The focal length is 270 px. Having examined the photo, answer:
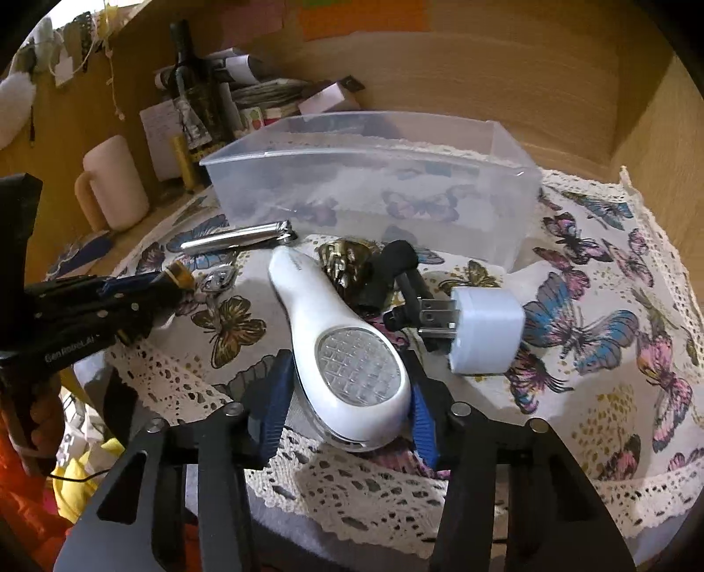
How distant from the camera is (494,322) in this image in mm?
96

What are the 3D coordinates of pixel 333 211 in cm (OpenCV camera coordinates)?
(-0.8, -5.8, 19.2)

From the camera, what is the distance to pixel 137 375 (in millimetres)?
133

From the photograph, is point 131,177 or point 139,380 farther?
point 131,177

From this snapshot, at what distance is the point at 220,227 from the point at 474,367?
247 mm

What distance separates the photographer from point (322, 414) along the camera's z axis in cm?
9.0

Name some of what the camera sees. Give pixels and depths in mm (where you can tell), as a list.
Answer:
- clear box (374, 193)
- pale blue plug (484, 334): 98 mm

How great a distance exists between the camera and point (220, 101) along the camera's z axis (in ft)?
0.962

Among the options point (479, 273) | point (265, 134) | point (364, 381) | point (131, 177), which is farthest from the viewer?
point (131, 177)

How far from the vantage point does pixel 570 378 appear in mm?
102

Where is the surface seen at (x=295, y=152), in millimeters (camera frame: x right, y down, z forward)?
(-33, -92, 161)

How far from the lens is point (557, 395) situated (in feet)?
0.322

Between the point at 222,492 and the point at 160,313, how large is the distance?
16.4 cm

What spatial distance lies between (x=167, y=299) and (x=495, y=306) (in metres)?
0.195

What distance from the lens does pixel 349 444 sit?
3.65 inches

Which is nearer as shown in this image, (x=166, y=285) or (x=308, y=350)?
(x=308, y=350)

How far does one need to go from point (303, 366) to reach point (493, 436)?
72 mm

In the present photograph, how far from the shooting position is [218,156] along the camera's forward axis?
204 millimetres
